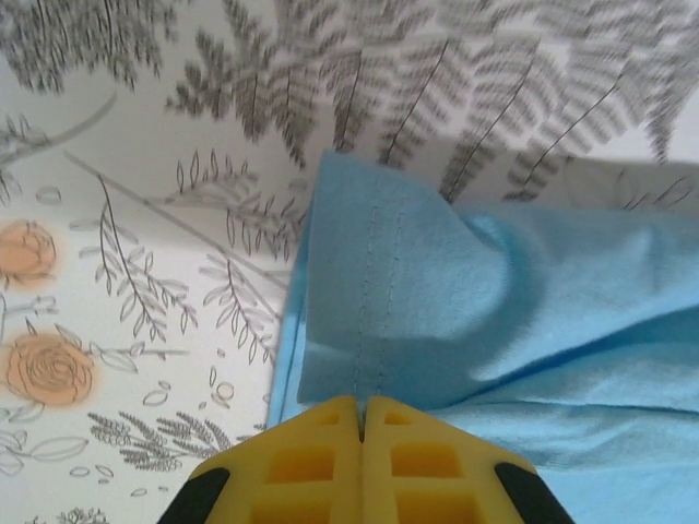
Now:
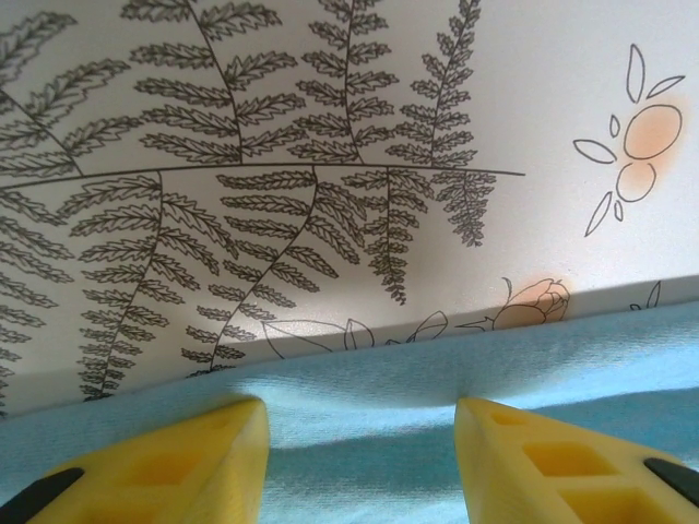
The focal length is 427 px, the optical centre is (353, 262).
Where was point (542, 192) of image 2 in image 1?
out of view
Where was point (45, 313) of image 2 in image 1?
[441, 126]
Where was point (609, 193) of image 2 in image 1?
out of view
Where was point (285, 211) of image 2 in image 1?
[604, 76]
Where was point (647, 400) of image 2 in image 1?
out of view
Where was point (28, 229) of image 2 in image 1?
[455, 65]
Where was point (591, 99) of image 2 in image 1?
out of view
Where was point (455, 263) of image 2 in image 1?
out of view
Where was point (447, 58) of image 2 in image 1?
out of view
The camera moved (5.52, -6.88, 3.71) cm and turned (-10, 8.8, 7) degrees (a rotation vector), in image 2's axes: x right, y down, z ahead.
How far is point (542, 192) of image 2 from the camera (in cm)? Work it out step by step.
Match in image 1: out of view, so can't triangulate
Depth ≈ 8.5 cm
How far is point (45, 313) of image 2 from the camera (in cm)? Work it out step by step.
Match in image 1: (441, 126)
Lens distortion: small
Corrected for the turn = (441, 126) rotated by (10, -8.8, -7) degrees = (355, 35)
Shift in x = 355 − 45 = 310 px
Pixels from centre = 355 − 353 = 2 px
Depth = (focal length × move right − pixels from centre × move ahead) / shift = (427 × 5.52 − 2 × 3.71) / 310 = (2357.04 − 7.42) / 310 = 2349.62 / 310 = 7.6 cm
